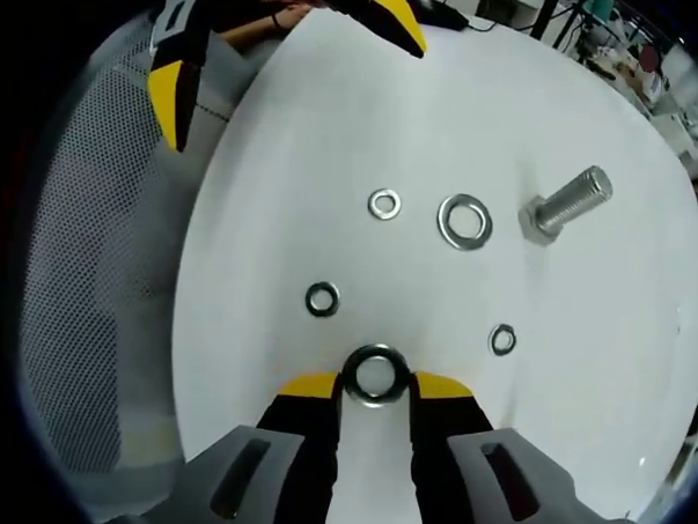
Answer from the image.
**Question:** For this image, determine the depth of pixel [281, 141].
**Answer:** Close to 159 millimetres.

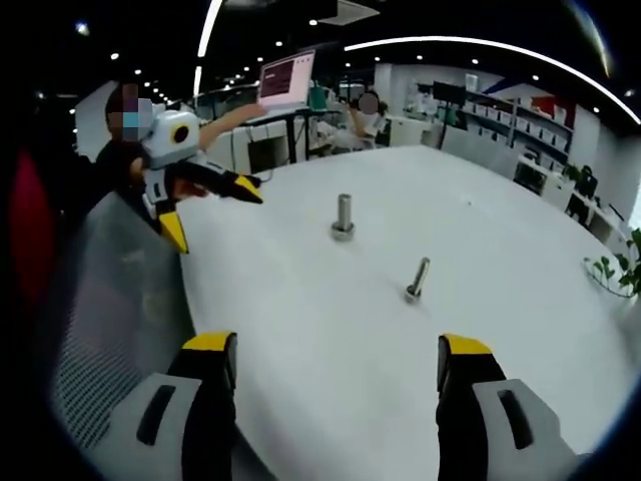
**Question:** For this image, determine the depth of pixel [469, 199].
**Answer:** Close to 450 millimetres.

